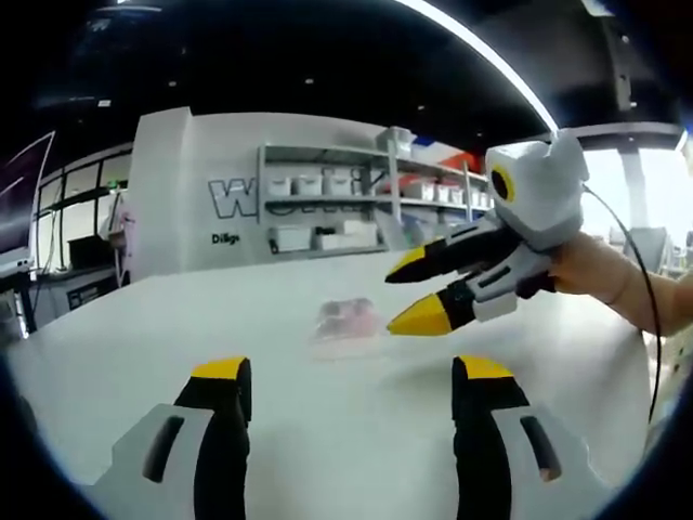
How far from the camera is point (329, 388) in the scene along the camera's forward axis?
0.175 metres

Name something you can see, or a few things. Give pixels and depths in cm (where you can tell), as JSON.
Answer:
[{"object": "clear resealable bag", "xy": [350, 319]}, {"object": "white table", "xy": [162, 336], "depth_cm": 25.4}]

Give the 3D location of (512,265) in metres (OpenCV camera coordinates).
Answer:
(0.125, 0.004, 0.147)

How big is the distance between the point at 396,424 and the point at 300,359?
13.0 centimetres

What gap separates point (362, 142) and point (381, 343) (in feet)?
11.515

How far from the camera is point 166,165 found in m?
1.884

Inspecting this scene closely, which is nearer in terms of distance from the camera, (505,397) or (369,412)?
(505,397)

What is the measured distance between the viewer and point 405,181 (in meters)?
3.260

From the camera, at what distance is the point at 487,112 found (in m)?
2.926

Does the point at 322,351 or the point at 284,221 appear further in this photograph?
the point at 284,221

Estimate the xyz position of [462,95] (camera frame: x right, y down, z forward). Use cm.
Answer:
(177.0, -263.4, 265.3)

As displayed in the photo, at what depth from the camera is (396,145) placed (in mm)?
2809

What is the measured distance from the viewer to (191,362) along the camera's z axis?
19.8 cm

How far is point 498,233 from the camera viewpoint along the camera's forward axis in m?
0.173

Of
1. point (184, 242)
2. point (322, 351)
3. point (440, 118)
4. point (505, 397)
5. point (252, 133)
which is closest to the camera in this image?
point (505, 397)

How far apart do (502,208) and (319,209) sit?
2.817 m

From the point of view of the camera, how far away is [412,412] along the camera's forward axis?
137 mm

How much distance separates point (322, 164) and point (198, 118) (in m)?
1.879
